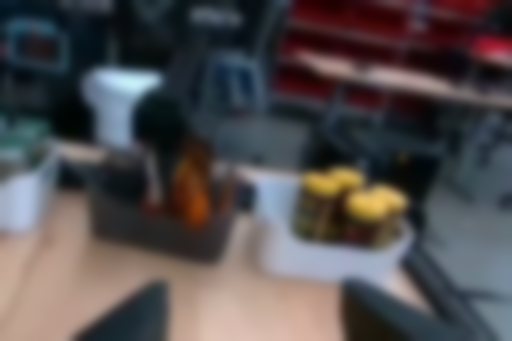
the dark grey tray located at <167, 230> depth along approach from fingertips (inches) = 16
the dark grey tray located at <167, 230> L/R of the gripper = left
